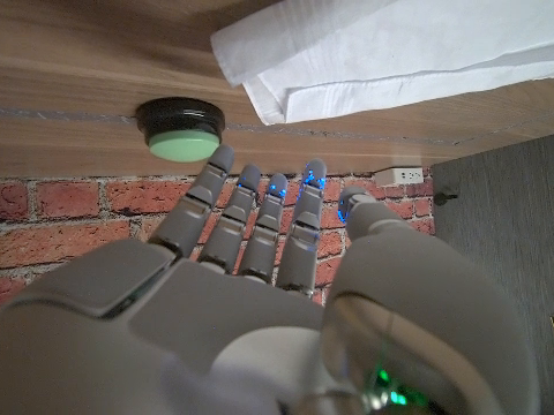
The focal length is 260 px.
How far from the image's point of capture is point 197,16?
149mm

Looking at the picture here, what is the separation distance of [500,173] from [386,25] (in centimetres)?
185.9

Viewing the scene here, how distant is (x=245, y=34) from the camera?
0.512 ft

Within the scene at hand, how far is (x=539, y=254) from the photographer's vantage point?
139.1cm

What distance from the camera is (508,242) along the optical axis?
1505 mm

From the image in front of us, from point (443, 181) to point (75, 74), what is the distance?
6.895 ft

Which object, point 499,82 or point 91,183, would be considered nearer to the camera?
point 499,82

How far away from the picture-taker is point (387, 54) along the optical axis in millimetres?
205

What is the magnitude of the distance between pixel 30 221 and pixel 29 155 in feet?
0.50

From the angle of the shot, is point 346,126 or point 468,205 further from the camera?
point 468,205

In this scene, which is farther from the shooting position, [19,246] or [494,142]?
[494,142]

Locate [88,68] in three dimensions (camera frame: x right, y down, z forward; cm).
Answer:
(-13.0, -8.8, 18.0)

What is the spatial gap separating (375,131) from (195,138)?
0.928 ft

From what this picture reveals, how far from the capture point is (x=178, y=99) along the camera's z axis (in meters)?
0.23

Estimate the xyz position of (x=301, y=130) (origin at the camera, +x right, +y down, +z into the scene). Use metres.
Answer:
(0.034, -0.097, 0.357)

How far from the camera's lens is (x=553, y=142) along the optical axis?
134.2cm

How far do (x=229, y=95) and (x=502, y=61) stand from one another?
24.8 centimetres

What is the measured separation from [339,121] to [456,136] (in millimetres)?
304

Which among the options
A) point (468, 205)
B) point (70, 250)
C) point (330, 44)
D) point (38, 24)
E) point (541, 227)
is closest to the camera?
point (38, 24)

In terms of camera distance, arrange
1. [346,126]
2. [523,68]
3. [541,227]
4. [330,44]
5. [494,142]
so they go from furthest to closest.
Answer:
[541,227] > [494,142] > [346,126] > [523,68] > [330,44]

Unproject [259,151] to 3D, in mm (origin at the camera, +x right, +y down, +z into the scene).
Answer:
(-30, -87, 438)

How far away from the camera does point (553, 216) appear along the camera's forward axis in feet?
4.41

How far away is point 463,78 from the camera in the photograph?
0.846ft
